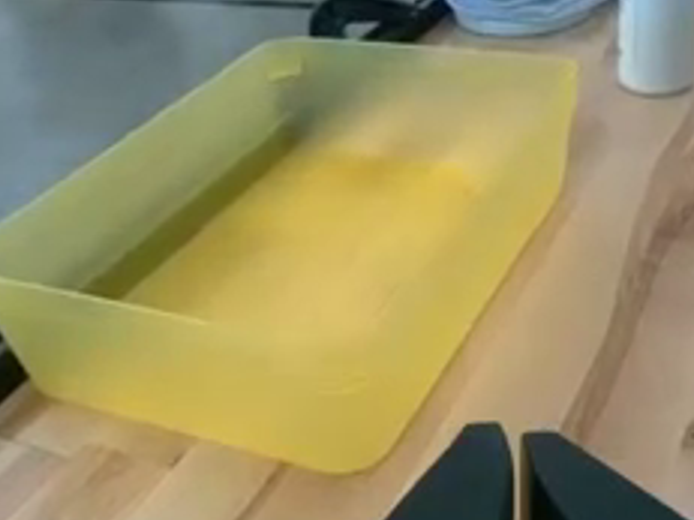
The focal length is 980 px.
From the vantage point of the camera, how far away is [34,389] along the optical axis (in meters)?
0.430

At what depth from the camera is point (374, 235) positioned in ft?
1.626

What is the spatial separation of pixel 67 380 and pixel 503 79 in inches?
10.08

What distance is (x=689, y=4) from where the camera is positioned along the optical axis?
57.3 cm

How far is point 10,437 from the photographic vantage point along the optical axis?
0.406 m

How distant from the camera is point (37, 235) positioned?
0.426 meters

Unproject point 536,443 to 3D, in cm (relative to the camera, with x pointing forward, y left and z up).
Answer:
(10.1, -2.0, -1.9)

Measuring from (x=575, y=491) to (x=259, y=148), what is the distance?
485mm

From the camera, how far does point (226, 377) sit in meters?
0.352

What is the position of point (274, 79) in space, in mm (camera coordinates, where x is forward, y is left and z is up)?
(560, 40, 101)

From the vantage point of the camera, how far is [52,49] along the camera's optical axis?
3025 mm

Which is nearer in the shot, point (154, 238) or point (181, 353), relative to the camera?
point (181, 353)

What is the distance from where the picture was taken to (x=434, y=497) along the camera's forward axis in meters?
0.086

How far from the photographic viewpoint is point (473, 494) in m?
0.085

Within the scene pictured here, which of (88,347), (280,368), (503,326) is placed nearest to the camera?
(280,368)

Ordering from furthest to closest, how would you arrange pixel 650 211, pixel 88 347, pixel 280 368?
pixel 650 211 > pixel 88 347 > pixel 280 368

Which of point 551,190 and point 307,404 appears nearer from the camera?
point 307,404

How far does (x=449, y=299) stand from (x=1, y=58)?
114.55 inches

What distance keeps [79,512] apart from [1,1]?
3.399 metres

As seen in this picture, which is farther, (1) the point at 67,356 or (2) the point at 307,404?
(1) the point at 67,356

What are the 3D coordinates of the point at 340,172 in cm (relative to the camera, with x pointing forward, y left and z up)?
(54.9, 0.2, 4.8)

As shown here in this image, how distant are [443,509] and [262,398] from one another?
27.2cm

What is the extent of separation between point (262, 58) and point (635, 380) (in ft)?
0.931
